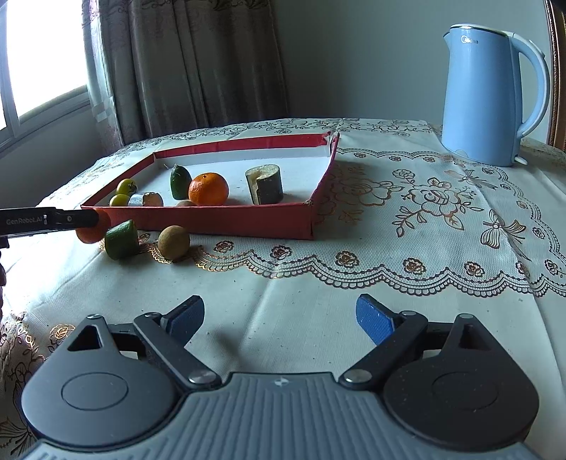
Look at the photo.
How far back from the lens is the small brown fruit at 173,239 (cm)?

About 21.4 cm.

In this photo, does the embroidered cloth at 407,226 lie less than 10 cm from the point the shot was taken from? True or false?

False.

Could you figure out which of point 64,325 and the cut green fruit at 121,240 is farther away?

The cut green fruit at 121,240.

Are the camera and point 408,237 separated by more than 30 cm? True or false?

False.

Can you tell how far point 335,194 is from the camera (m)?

About 0.279 m.

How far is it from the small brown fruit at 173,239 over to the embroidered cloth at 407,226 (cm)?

About 20.5 cm.

